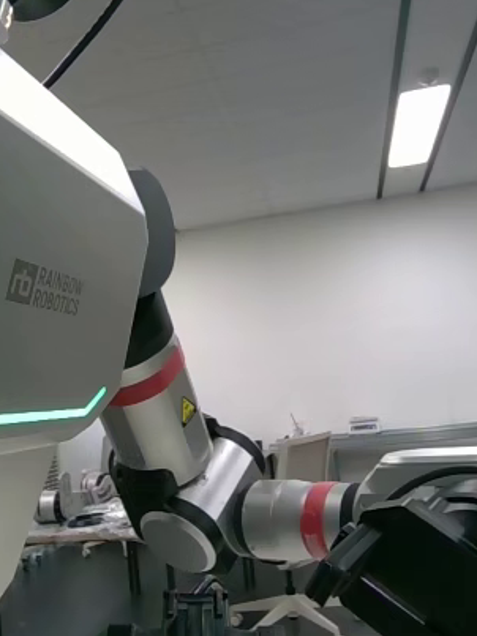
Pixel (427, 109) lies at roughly 394 cm from the camera.
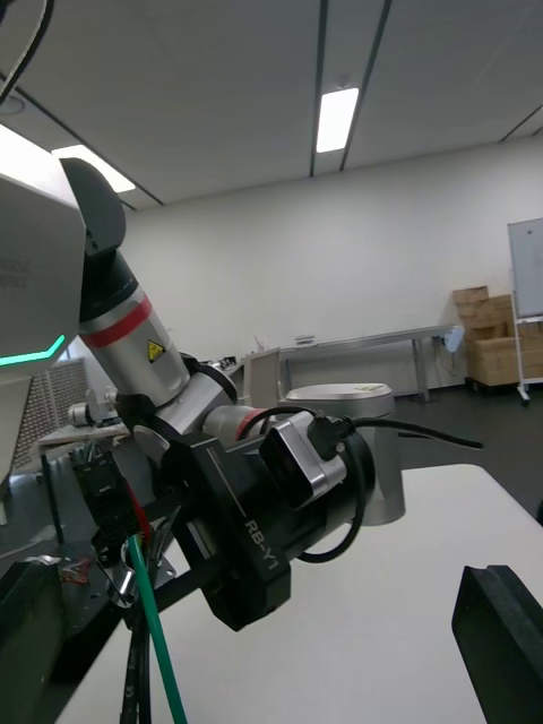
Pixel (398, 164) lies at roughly 498 cm from the camera.
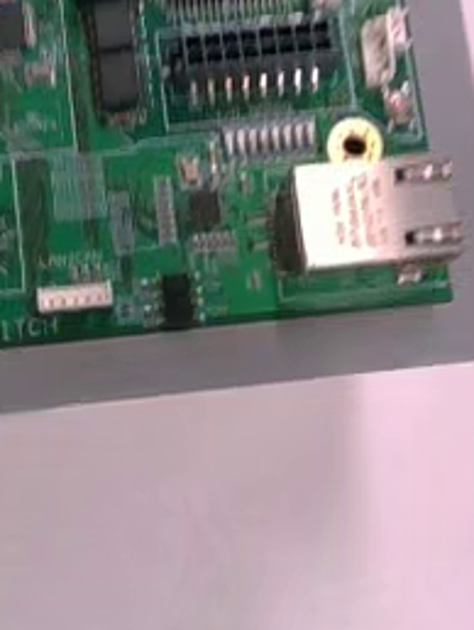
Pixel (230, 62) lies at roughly 16 cm from the camera.
